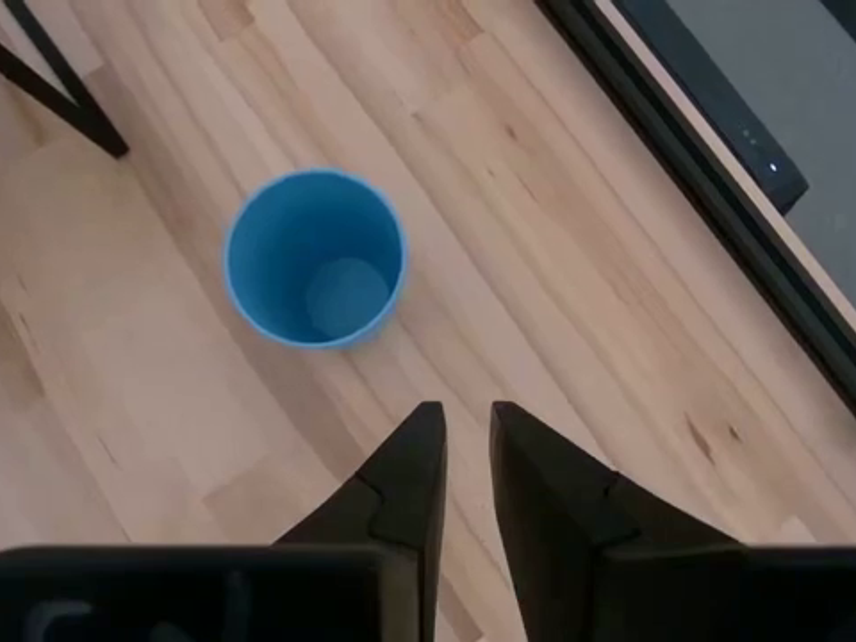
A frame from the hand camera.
Operator: how much further does the gripper need to advance to be level with the blue cup at <314, 241>
Answer in millimeters. A rough figure will do. Spell it out.
Robot: two hundred eighteen millimetres
Operator: Must the end effector translate rightward to align with the blue cup at <314, 241>? Yes or no?
Robot: no
